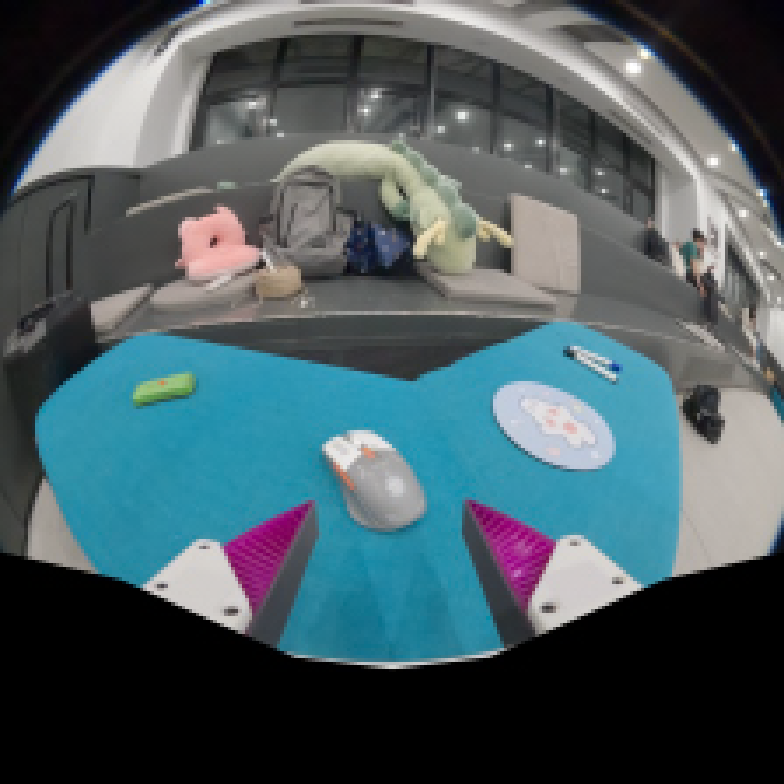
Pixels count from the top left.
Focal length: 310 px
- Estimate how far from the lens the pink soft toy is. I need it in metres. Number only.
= 0.928
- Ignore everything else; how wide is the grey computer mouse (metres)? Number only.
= 0.059
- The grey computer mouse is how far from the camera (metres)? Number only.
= 0.247
